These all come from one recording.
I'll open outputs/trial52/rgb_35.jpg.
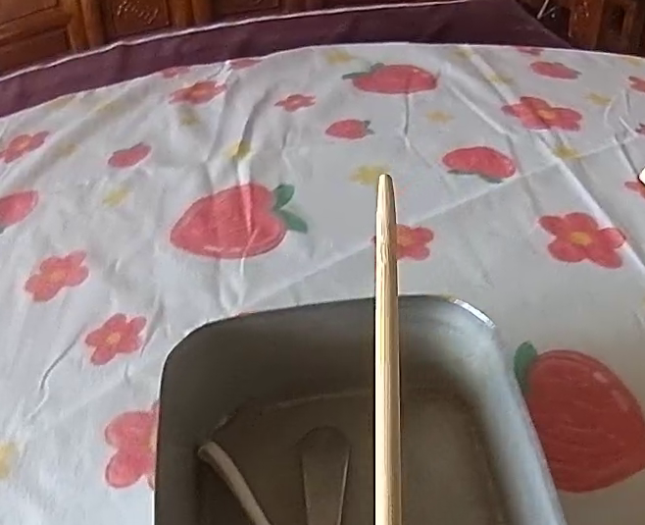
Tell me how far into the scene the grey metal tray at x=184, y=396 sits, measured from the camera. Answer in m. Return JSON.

{"answer_m": 0.218}

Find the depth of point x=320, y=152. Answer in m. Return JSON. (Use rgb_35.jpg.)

{"answer_m": 0.433}

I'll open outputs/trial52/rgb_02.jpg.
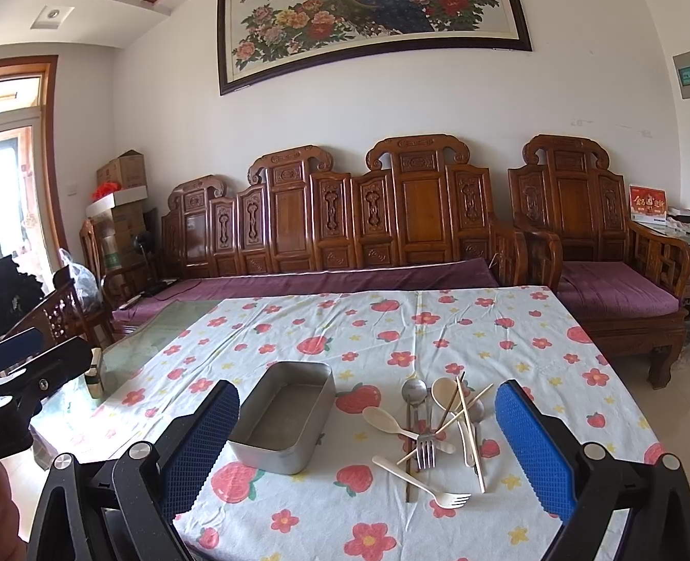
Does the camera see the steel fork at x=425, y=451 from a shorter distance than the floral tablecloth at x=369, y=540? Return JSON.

{"answer": false}

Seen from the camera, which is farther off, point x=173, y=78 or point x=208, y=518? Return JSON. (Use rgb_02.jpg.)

{"answer": "point x=173, y=78"}

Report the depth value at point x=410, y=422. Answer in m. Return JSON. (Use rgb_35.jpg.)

{"answer_m": 0.243}

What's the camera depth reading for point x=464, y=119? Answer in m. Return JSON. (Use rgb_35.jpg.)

{"answer_m": 0.470}

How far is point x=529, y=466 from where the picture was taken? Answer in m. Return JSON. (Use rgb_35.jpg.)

{"answer_m": 0.177}

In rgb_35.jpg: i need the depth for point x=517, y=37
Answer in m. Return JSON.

{"answer_m": 0.972}

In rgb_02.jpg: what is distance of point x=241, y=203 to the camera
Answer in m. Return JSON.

{"answer_m": 1.784}

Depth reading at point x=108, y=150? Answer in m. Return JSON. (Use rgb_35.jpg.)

{"answer_m": 0.473}

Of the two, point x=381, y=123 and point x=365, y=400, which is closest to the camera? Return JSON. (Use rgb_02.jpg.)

{"answer": "point x=365, y=400"}

